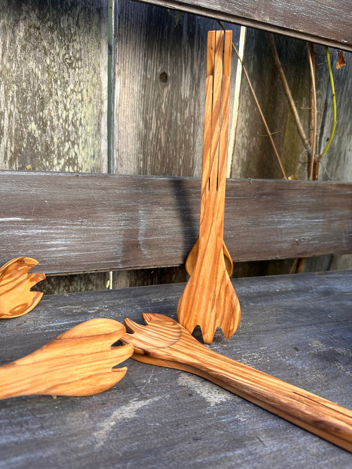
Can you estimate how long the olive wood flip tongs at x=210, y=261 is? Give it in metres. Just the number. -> 0.27
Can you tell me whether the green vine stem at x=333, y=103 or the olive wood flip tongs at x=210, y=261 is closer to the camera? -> olive wood flip tongs
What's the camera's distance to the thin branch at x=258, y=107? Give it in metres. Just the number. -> 0.56
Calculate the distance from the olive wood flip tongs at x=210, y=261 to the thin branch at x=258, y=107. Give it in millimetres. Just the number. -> 249
